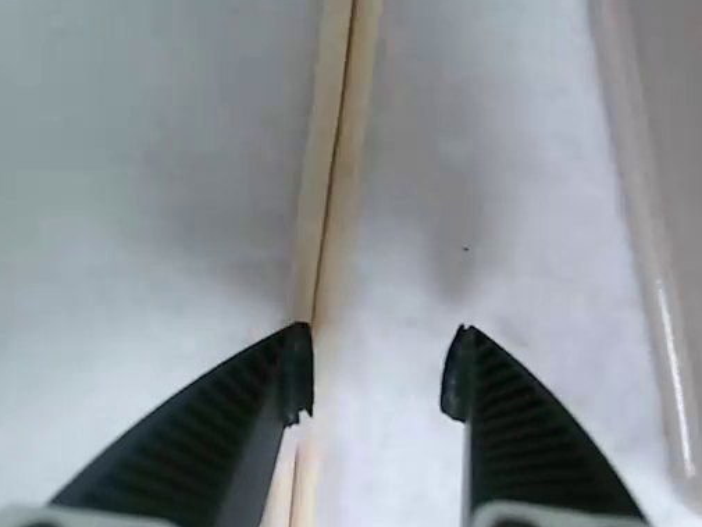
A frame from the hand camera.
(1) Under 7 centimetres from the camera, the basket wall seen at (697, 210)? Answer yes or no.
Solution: no
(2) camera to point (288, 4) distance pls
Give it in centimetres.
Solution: That's 12.4 centimetres.
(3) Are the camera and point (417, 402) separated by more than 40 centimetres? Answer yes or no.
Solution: no
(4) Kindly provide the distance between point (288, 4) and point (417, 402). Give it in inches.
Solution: Close to 3.6 inches.
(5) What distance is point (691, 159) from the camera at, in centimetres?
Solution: 12.5 centimetres from the camera.
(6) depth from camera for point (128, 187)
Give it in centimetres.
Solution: I'd say 12.7 centimetres.
